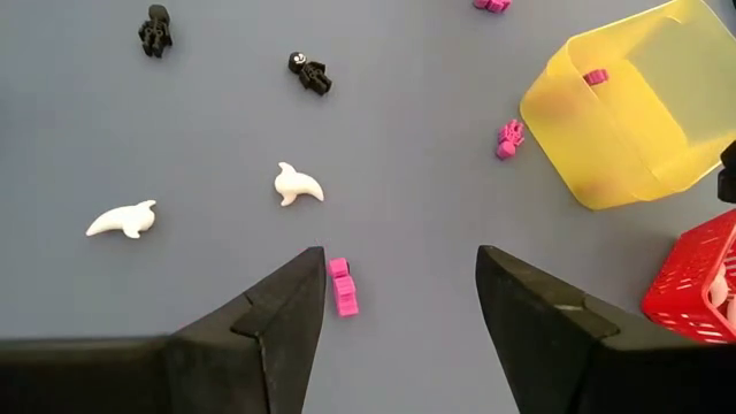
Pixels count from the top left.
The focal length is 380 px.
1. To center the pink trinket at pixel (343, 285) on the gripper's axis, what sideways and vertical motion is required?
Left: 1.0 inches; down: 2.5 inches
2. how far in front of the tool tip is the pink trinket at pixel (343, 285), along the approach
3.6 inches
